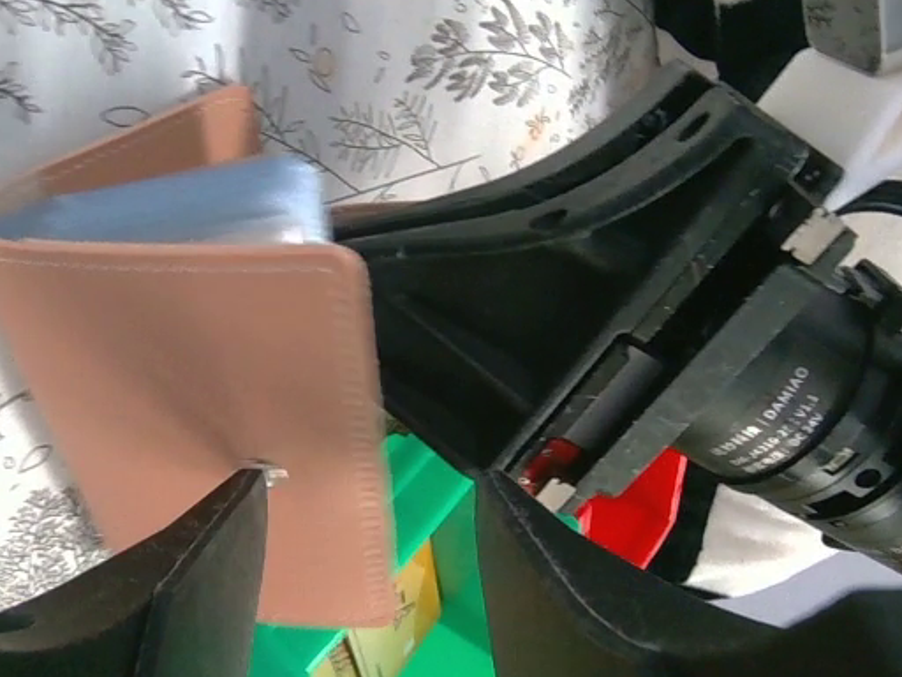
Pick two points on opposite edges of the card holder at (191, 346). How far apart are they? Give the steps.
True span ≈ 12.3 cm
Edge pixels: (103, 142), (344, 624)
Span in the image = √((344 − 103)² + (624 − 142)²) = 539 px
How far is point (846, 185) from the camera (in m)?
0.151
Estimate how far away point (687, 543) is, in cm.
52.8
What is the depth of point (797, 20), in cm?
28.5
